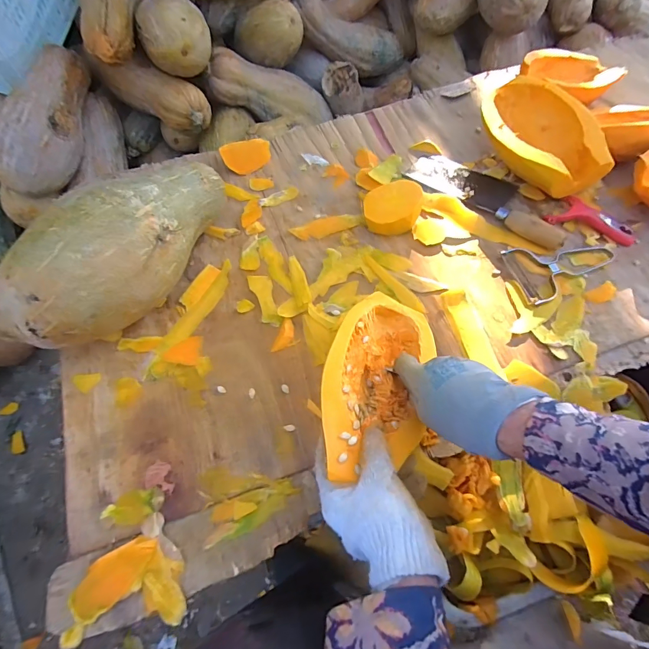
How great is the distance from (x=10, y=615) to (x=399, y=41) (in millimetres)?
1549

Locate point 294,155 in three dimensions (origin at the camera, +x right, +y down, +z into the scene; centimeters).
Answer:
(-5.2, -29.4, 68.6)

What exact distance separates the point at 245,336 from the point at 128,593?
29.1 cm

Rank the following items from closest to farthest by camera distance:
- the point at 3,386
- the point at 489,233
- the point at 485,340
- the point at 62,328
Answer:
the point at 62,328, the point at 485,340, the point at 489,233, the point at 3,386

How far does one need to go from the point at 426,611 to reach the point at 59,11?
1201 mm

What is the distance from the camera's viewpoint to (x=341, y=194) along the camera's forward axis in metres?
0.64

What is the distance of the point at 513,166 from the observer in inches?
24.39

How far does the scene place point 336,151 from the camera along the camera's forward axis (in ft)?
2.26

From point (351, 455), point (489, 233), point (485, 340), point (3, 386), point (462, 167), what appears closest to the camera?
point (351, 455)

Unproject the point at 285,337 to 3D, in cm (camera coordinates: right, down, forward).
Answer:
(-5.0, 1.7, 51.4)

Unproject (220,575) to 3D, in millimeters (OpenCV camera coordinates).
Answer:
(-104, 250, 393)

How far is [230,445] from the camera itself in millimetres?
446

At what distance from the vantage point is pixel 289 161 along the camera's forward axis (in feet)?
2.22

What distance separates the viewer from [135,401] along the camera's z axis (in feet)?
1.55

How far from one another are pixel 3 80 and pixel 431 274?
0.92m

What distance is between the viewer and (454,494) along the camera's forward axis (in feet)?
1.49

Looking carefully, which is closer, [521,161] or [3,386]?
[521,161]

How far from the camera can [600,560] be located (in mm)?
411

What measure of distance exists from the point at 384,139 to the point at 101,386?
23.39 inches

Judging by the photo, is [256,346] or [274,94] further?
[274,94]

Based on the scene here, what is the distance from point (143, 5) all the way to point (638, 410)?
1.10m

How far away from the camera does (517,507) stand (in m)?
0.45

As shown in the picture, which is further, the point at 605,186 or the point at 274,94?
the point at 274,94
